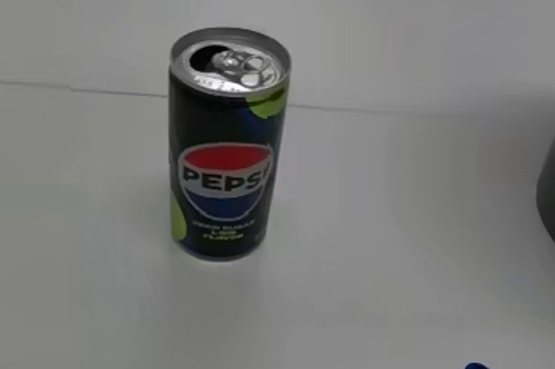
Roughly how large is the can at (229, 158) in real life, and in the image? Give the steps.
Physical size: about 11.1 cm
Opposite edges: (229, 28), (229, 258)
Size in pixels = 258 - 28 = 230 px
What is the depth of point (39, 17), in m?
0.460
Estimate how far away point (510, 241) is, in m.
0.339
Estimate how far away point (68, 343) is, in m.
0.271
